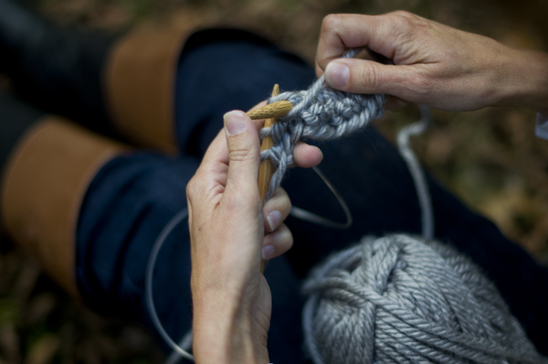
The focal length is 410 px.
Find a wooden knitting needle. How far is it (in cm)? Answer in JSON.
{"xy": [266, 144], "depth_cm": 28.8}
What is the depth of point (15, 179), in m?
0.431
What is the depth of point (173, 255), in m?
0.360
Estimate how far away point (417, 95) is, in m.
0.299
